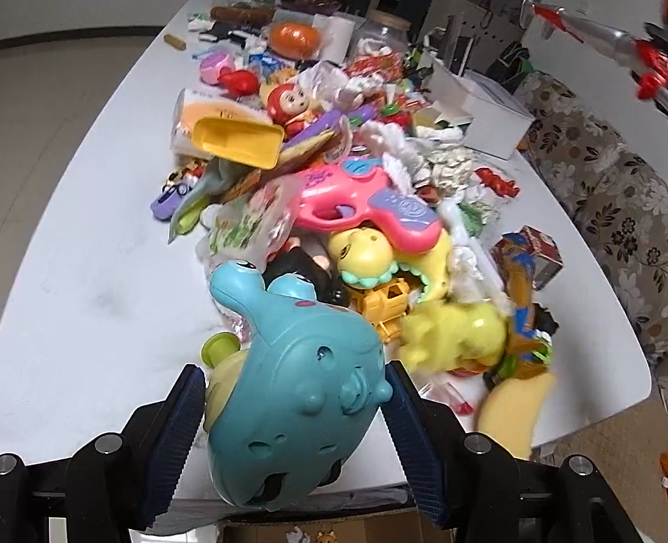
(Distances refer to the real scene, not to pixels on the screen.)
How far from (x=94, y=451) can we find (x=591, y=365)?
49.7 cm

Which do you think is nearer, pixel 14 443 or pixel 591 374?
pixel 14 443

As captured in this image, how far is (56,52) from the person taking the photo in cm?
203.1

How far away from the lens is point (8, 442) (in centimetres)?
16.0

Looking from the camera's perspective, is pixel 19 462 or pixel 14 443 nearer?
pixel 19 462

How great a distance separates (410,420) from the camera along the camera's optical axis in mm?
91

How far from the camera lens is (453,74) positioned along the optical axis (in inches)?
23.90

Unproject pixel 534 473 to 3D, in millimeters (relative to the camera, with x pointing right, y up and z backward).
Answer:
(49, -47, -71)

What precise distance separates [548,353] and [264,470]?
0.282m

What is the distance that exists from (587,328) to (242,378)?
496 mm

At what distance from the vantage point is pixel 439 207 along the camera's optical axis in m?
0.317

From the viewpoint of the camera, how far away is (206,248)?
31.3 cm

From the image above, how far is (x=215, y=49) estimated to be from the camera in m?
0.639

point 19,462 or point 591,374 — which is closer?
point 19,462

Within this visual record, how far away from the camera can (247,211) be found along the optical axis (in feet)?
0.922

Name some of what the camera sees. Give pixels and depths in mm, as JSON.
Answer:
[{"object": "teal plastic whale toy", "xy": [298, 391], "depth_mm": 92}]

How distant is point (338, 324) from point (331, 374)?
1.4 cm

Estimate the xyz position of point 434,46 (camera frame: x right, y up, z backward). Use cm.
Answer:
(23.4, 49.6, -70.7)
